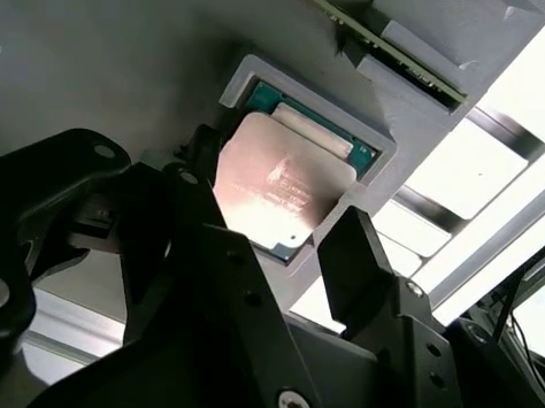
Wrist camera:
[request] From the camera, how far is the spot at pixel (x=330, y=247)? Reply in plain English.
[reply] As far as I can tell, the spot at pixel (x=330, y=247) is 15.0 cm from the camera.
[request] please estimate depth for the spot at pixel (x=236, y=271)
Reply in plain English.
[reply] The depth of the spot at pixel (x=236, y=271) is 8.4 cm.
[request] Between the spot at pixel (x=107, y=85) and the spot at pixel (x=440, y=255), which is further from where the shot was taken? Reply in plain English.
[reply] From the camera's viewpoint, the farther of the spot at pixel (x=440, y=255) and the spot at pixel (x=107, y=85) is the spot at pixel (x=440, y=255).
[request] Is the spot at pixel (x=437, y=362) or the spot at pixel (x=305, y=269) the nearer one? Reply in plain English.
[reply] Between the spot at pixel (x=437, y=362) and the spot at pixel (x=305, y=269), the one closer to the camera is the spot at pixel (x=437, y=362).
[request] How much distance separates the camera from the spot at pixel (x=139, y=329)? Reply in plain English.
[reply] The depth of the spot at pixel (x=139, y=329) is 9.4 cm.
